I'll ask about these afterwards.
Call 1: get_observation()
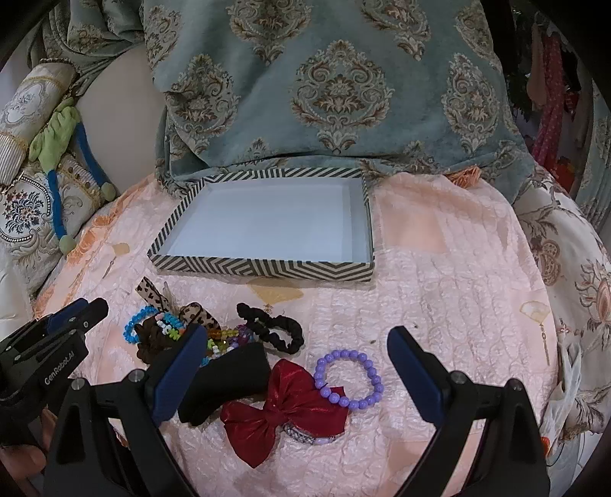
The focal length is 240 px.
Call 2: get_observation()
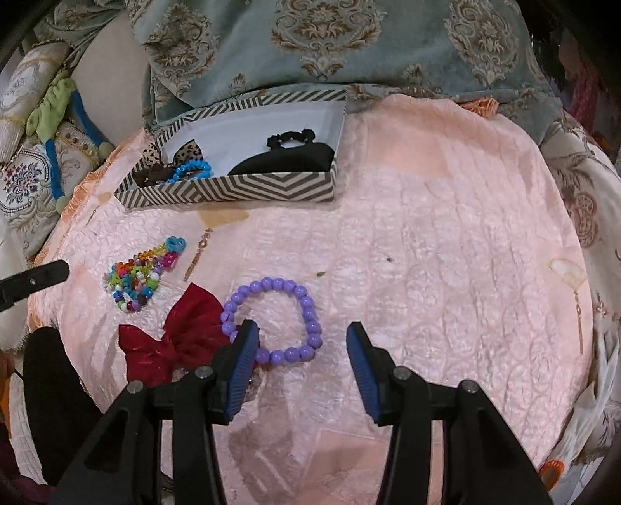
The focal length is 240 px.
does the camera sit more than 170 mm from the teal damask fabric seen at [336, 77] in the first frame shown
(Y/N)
Y
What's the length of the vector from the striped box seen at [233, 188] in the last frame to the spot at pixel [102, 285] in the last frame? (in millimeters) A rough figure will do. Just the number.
200
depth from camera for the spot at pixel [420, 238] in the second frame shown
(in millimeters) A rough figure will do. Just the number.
173
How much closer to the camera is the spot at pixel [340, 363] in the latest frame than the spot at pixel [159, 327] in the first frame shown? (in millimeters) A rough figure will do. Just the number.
100
